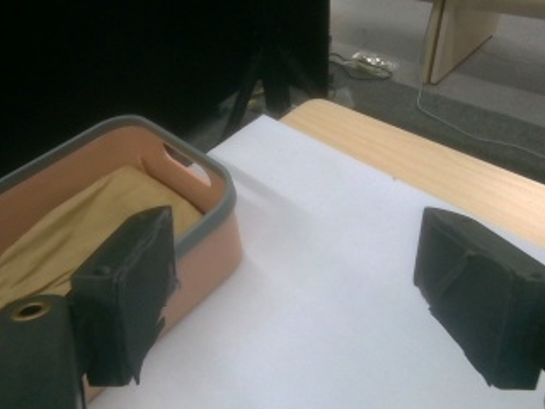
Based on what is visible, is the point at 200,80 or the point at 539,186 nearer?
the point at 539,186

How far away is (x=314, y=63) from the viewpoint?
1400mm

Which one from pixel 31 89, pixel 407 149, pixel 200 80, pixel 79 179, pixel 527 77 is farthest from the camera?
pixel 527 77

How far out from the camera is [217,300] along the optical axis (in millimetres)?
318

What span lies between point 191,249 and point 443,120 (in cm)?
149.5

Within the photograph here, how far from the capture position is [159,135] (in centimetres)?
35.8

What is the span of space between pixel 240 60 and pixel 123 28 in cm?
50.9

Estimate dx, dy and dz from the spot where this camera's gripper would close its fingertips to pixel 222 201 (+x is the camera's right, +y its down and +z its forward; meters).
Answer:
(-0.043, -0.008, 0.160)

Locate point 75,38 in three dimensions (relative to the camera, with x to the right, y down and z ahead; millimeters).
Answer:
(-541, -457, 997)

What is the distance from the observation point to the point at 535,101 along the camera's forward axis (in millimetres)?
1524

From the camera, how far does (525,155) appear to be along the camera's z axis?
1327 mm

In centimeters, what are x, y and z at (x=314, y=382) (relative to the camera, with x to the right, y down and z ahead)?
(3.0, 12.8, 26.5)

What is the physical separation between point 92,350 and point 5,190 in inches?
13.41

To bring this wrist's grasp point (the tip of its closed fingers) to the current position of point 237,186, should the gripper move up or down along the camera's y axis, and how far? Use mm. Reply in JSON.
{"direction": "up", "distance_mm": 26}

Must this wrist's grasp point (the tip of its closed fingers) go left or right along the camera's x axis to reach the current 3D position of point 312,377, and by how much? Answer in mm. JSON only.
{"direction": "right", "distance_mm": 23}

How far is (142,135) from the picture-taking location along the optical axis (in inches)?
14.91

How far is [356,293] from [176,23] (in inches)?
46.11

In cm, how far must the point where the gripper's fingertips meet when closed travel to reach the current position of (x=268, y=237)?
24.6

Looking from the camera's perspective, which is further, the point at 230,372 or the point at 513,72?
the point at 513,72

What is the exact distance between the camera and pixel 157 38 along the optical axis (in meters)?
1.18

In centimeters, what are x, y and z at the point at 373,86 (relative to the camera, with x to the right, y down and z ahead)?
(46.8, -54.8, 172.4)

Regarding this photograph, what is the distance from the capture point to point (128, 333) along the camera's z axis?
67 mm

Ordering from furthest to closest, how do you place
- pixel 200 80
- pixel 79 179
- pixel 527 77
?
1. pixel 527 77
2. pixel 200 80
3. pixel 79 179

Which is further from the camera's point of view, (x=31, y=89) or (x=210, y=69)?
(x=210, y=69)

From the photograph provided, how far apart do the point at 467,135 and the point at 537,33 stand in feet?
3.06

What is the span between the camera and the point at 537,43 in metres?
1.81

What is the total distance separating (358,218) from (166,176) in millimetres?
203
